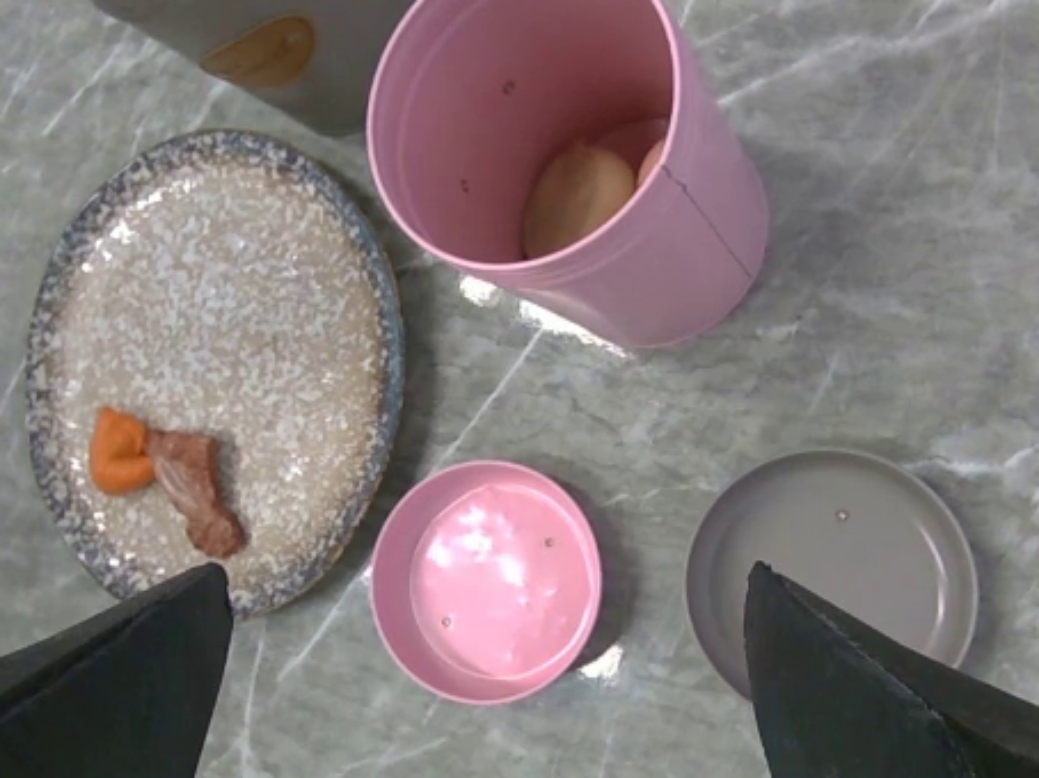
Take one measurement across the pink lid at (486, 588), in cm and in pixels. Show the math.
True size ≈ 11.3 cm
Edges: (486, 461), (486, 705)
Apparent size = 705 − 461 = 244 px
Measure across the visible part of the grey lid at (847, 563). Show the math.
True size ≈ 11.1 cm
Edges: (687, 588), (970, 545)
Apparent size = √((970 − 687)² + (588 − 545)²) = 286 px
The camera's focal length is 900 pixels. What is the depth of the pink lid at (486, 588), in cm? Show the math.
Depth = focal length × true size / apparent size = 900 × 11.3 / 244 = 41.7 cm
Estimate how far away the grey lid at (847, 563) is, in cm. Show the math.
Depth = focal length × true size / apparent size = 900 × 11.1 / 286 = 34.9 cm
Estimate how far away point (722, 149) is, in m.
0.302
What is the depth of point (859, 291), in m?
0.379
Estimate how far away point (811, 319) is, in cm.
38.7
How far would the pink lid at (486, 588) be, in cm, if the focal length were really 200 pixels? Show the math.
Depth = focal length × true size / apparent size = 200 × 11.3 / 244 = 9.3 cm
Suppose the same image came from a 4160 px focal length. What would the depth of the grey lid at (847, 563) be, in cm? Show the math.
Depth = focal length × true size / apparent size = 4160 × 11.1 / 286 = 161.5 cm
